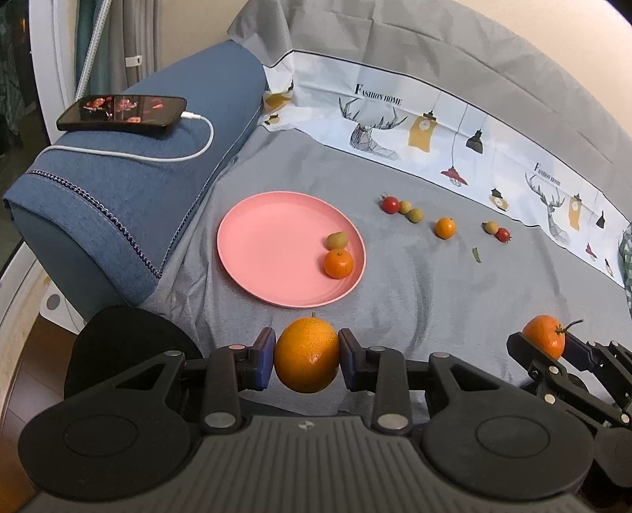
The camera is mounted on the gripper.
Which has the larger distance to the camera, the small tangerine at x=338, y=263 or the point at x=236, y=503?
The small tangerine at x=338, y=263
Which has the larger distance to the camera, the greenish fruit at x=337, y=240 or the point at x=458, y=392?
The greenish fruit at x=337, y=240
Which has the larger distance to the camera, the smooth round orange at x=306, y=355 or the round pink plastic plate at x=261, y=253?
The round pink plastic plate
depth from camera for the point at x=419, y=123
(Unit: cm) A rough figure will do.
Around 66 centimeters
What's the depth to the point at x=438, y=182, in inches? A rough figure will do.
Around 24 inches
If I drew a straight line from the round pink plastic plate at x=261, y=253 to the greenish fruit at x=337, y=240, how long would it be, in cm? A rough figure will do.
Around 11 centimeters
